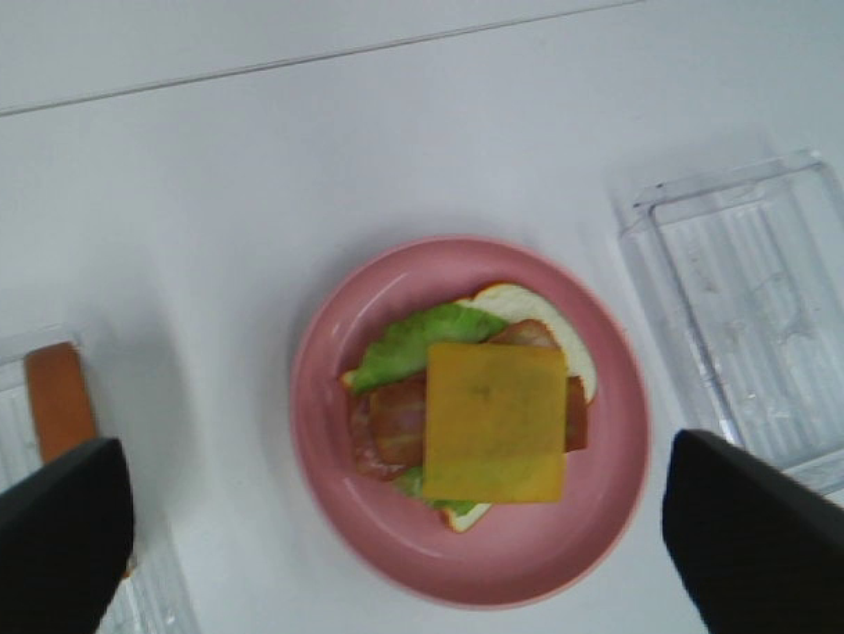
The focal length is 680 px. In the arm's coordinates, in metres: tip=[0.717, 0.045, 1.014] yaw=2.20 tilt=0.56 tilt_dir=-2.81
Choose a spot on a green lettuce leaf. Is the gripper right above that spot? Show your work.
Green lettuce leaf: pixel (395, 357)
Spot straight below the gripper: (299, 441)
Error right in the picture: about 0.052 m
Error up in the picture: about 0.048 m
Picture right, in the arm's axes = (cos(yaw), sin(yaw)) = (cos(2.20), sin(2.20)) = (-0.589, 0.808)
Picture up, in the arm's axes = (-sin(yaw), cos(yaw)) = (-0.808, -0.589)
Move = error right * picture right + error up * picture up = 0.052 * (-0.589, 0.808) + 0.048 * (-0.808, -0.589) = (-0.069, 0.014) m
New position = tip + move = (0.717, 0.045) + (-0.069, 0.014) = (0.648, 0.059) m
Length of the move = sqrt((-0.069)^2 + 0.014^2) = 0.070 m
Lined up (within 0.02 m)? 0.070 >= 0.02, so no
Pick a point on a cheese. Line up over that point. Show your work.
Cheese: pixel (498, 396)
Spot straight below the gripper: (299, 441)
Error right in the picture: about 0.108 m
Error up in the picture: about 0.026 m
Picture right, in the arm's axes = (cos(yaw), sin(yaw)) = (cos(2.20), sin(2.20)) = (-0.589, 0.808)
Picture up, in the arm's axes = (-sin(yaw), cos(yaw)) = (-0.808, -0.589)
Move = error right * picture right + error up * picture up = 0.108 * (-0.589, 0.808) + 0.026 * (-0.808, -0.589) = (-0.085, 0.072) m
New position = tip + move = (0.717, 0.045) + (-0.085, 0.072) = (0.632, 0.117) m
Length of the move = sqrt((-0.085)^2 + 0.072^2) = 0.111 m
Already lined up (within 0.02 m)? 0.111 >= 0.02, so no
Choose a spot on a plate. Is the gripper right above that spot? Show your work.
Plate: pixel (525, 551)
Spot straight below the gripper: (299, 441)
Error right in the picture: about 0.131 m
Error up in the picture: about -0.060 m
Picture right, in the arm's axes = (cos(yaw), sin(yaw)) = (cos(2.20), sin(2.20)) = (-0.589, 0.808)
Picture up, in the arm's axes = (-sin(yaw), cos(yaw)) = (-0.808, -0.589)
Move = error right * picture right + error up * picture up = 0.131 * (-0.589, 0.808) + (-0.060) * (-0.808, -0.589) = (-0.029, 0.141) m
New position = tip + move = (0.717, 0.045) + (-0.029, 0.141) = (0.688, 0.186) m
Length of the move = sqrt((-0.029)^2 + 0.141^2) = 0.144 m
Lined up (within 0.02 m)? 0.144 >= 0.02, so no
